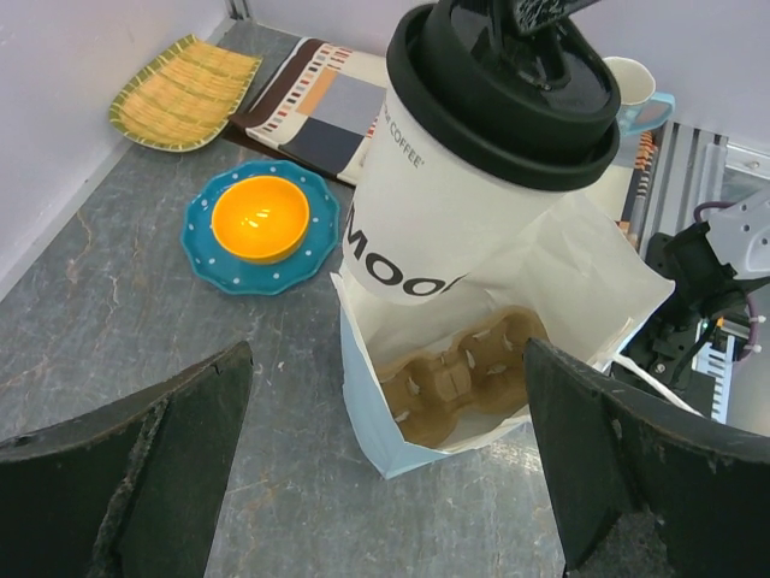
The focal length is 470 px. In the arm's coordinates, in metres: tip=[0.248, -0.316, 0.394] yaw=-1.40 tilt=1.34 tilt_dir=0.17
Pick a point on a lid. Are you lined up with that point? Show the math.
Lid: pixel (522, 105)
Spot straight below the gripper: (392, 425)
Gap right in the image: about 0.041 m
Gap up in the image: about 0.059 m
Image right, in the arm's axes = (cos(yaw), sin(yaw)) = (cos(-1.40), sin(-1.40)) = (0.170, -0.985)
Image up, in the arm's axes = (-sin(yaw), cos(yaw)) = (0.985, 0.170)
Move = gap right * image right + gap up * image up = 0.041 * (0.170, -0.985) + 0.059 * (0.985, 0.170) = (0.065, -0.030) m
Target = tip + move = (0.248, -0.316) + (0.065, -0.030) = (0.313, -0.346) m
Length of the move = sqrt(0.065^2 + (-0.030)^2) = 0.072 m
Lined up (within 0.02 m)? 0.072 >= 0.02, so no
